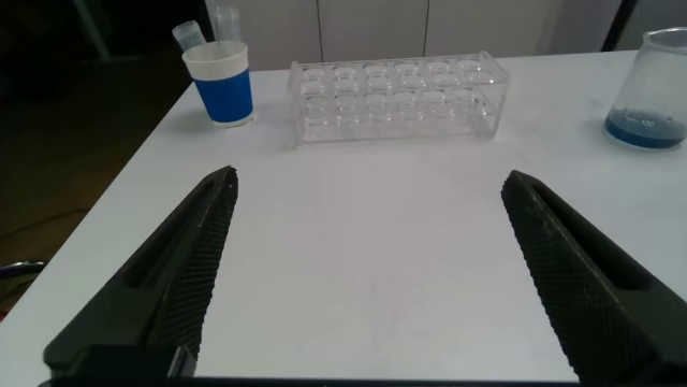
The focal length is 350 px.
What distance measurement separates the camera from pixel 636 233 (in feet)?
0.94

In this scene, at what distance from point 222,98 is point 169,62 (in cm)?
292.6

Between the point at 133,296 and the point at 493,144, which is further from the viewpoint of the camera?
the point at 493,144

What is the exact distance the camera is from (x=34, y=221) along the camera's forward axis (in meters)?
1.51

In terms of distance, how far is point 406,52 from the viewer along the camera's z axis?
1.34 m

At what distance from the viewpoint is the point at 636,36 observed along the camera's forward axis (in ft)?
4.76

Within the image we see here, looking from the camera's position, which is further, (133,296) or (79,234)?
(79,234)

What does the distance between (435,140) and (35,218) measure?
1835 mm

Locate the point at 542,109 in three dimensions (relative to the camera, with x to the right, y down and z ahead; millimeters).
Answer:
(266, -108, 448)

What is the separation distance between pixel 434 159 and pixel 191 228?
12.86 inches

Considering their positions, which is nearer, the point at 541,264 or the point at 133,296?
the point at 133,296

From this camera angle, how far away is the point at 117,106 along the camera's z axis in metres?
2.33

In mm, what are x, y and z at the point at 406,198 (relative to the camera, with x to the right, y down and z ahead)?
(66, 6, 336)

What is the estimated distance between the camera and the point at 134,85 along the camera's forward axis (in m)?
2.58

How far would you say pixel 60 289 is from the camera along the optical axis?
0.28 metres

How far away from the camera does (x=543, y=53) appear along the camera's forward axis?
107.0 centimetres

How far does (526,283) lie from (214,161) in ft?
1.10

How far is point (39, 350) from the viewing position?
0.24m

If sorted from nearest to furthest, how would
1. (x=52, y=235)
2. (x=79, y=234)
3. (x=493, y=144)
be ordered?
(x=79, y=234)
(x=493, y=144)
(x=52, y=235)

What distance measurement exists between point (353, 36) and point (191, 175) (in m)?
1.12

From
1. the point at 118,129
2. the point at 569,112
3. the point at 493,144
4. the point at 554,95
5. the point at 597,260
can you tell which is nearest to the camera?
the point at 597,260

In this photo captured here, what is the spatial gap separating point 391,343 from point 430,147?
0.24 meters

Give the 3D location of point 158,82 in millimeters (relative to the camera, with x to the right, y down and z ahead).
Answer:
(-1346, -825, 2589)
